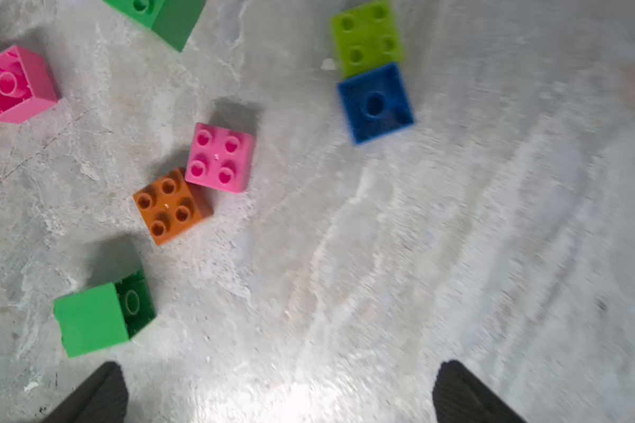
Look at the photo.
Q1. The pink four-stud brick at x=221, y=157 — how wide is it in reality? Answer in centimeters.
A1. 3.5 centimeters

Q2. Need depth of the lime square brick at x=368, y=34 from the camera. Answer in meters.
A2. 0.187 meters

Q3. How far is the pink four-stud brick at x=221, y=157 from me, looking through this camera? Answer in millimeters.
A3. 200 millimeters

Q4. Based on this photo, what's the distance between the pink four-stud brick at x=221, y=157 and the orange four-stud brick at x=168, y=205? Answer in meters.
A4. 0.040 meters

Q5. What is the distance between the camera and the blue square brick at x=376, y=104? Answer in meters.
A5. 0.189 meters

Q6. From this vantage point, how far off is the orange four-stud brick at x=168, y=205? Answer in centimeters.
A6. 20.4 centimeters

